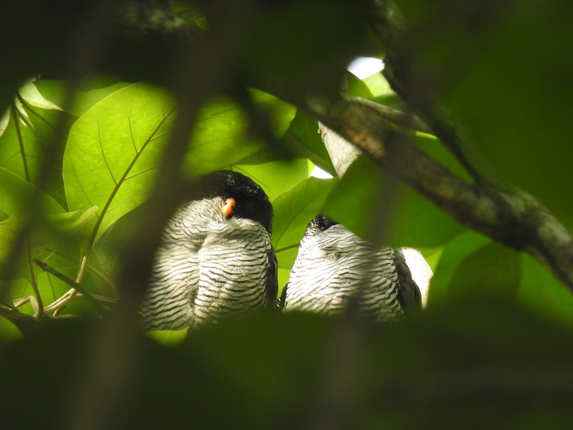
The distance from the camera to the green leaf located at (117, 152) is 91.7 centimeters.
Side to side, the width of the green leaf located at (117, 152) is about 10.5 centimeters.
